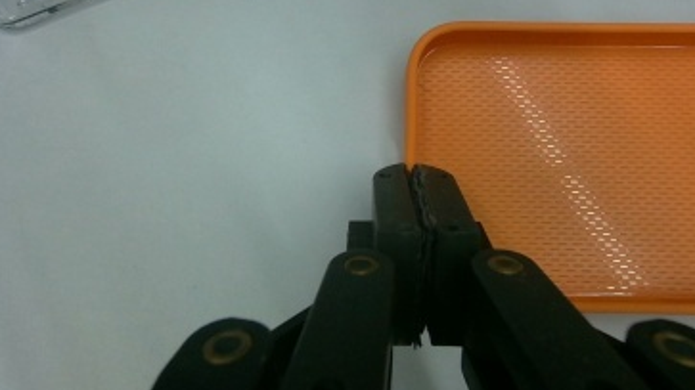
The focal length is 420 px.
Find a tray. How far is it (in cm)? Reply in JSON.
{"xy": [600, 127], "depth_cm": 10.0}
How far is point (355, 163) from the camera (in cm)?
11.7
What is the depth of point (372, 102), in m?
0.12
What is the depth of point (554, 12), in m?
0.12
